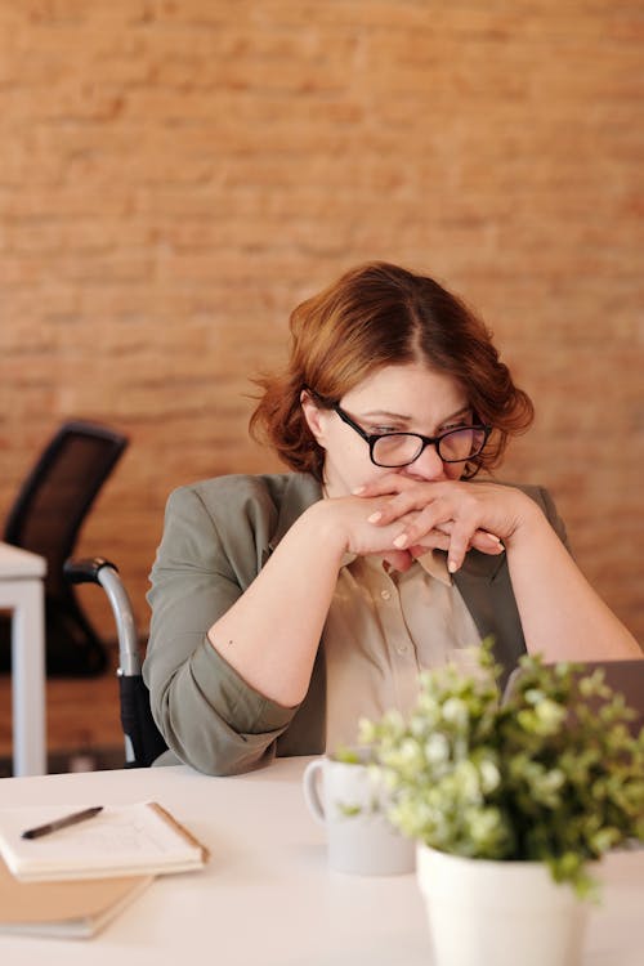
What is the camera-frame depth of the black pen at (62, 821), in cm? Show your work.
Edge pixels: (21, 838), (103, 808)
Real span across the view ≈ 9.1 cm
Span in the image = √((103 − 21)² + (838 − 808)²) = 87 px
Focal length ≈ 2300 px
Depth = focal length × real span / span in the image = 2300 × 9.1 / 87 = 240.6 cm
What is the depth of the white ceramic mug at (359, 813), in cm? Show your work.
Edge pixels: (337, 761), (379, 877)
Real span across the view ≈ 12.4 cm
Span in the image = √((379 − 337)² + (877 − 761)²) = 123 px
Depth = focal length × real span / span in the image = 2300 × 12.4 / 123 = 231.9 cm
